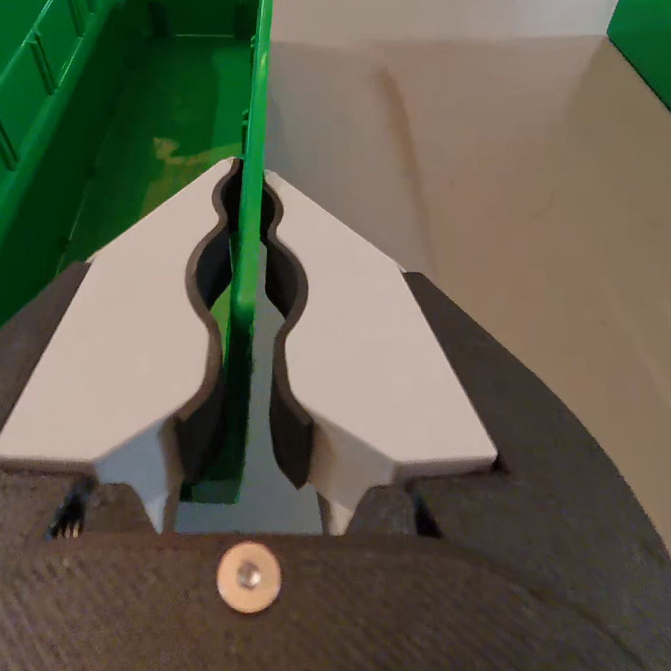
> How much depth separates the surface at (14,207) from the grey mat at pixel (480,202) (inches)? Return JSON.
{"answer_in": 3.2}
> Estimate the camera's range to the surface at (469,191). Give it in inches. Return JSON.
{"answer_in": 10.1}
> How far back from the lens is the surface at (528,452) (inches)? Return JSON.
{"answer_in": 3.0}
